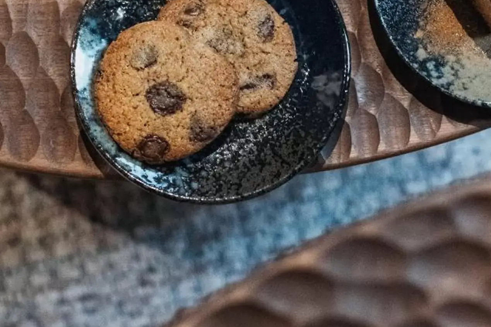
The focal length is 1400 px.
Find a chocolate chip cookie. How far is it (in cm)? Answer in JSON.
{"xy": [164, 92], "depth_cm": 65.2}
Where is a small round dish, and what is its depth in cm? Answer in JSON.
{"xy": [243, 137], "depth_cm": 67.1}
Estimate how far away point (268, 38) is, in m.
0.67
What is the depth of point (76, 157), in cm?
66.7
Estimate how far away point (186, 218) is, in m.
0.75
